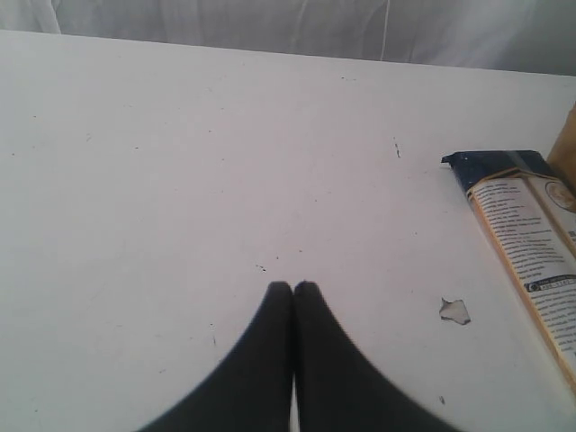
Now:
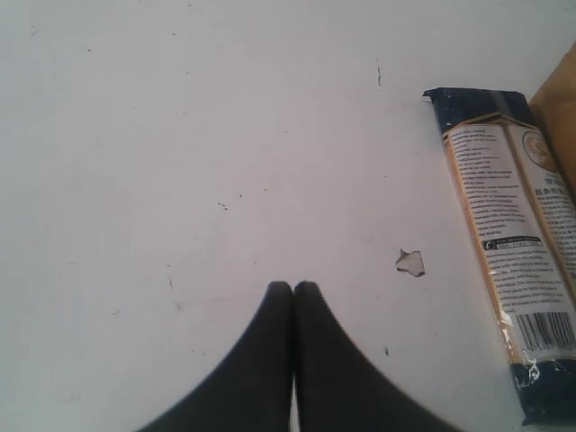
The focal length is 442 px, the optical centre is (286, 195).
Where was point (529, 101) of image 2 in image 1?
[546, 158]
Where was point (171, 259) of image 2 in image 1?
[213, 318]
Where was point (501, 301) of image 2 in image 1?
[556, 340]
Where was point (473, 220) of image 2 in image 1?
[511, 265]
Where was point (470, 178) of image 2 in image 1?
[500, 227]
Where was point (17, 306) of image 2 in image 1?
[67, 368]
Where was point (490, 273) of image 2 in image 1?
[538, 314]
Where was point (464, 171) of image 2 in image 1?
[494, 221]
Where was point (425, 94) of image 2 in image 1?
[443, 161]
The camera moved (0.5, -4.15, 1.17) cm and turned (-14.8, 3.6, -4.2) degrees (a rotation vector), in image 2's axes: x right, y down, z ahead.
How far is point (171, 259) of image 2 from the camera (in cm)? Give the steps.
In image 1: (213, 318)
Lens distortion: small
With the camera's turn undone = (213, 318) rotated by (14.8, -3.6, 4.2) degrees = (183, 195)
Disparity in y = 195 - 259 = -64 px
Pixels from centre = 195 - 195 = 0 px
Depth = (focal length * move down - pixels from centre * move ahead) / disparity = (442 * (-4.15) - 0 * 1.17) / (-64) = (-1834.3 - 0) / (-64) = -1834.3 / (-64) = 28.7 cm
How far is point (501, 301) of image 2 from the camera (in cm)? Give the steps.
In image 1: (556, 340)
Lens distortion: small
With the camera's turn undone = (556, 340) rotated by (14.8, -3.6, 4.2) degrees = (500, 235)
Disparity in y = 235 - 301 = -66 px
Pixels from centre = 235 - 195 = 40 px
Depth = (focal length * move down - pixels from centre * move ahead) / disparity = (442 * (-4.15) - 40 * 1.17) / (-66) = (-1834.3 - 46.8) / (-66) = -1881.1 / (-66) = 28.5 cm
